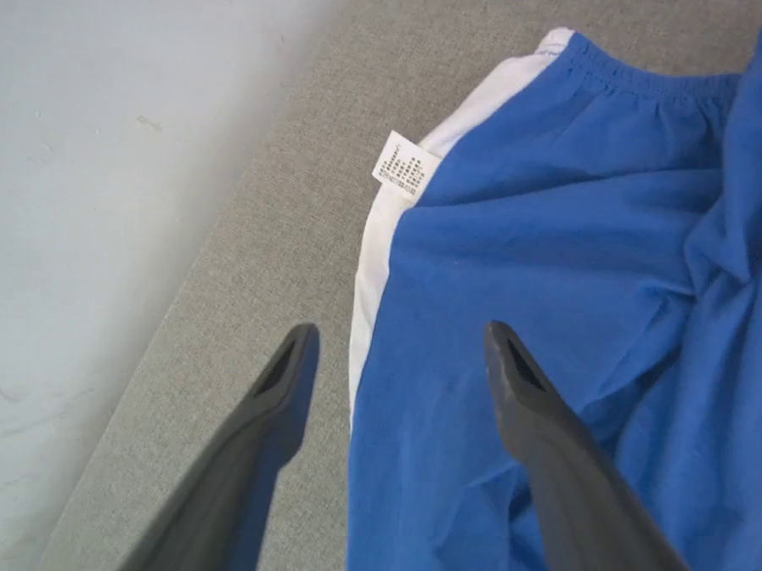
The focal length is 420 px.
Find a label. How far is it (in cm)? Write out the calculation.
Location: (405, 166)
Opposite edges: (394, 185), (416, 146)
Span in the image = sqrt((416 - 394)^2 + (185 - 146)^2) = 45 px
Actual span: about 2.3 cm
Depth = focal length * actual span / span in the image = 420 * 2.3 / 45 = 21.5 cm
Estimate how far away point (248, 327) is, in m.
0.245
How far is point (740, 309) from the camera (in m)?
0.143
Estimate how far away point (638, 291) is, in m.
0.160
